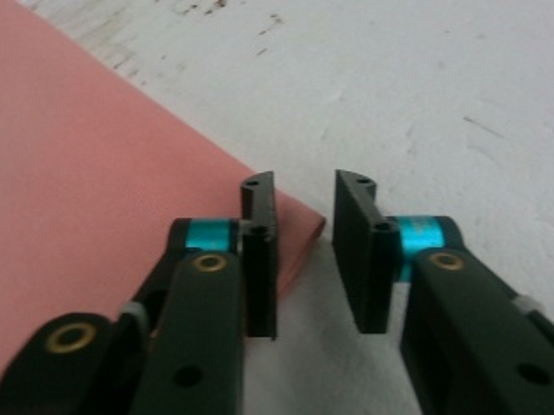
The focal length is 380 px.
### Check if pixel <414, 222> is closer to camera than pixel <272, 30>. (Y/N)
Y

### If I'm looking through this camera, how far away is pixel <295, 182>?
About 12.4 centimeters.

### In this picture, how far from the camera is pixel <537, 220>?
Roughly 10.8 centimeters.

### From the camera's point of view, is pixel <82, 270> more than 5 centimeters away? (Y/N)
Y

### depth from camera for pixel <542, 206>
Estimated at 11.0 centimeters.

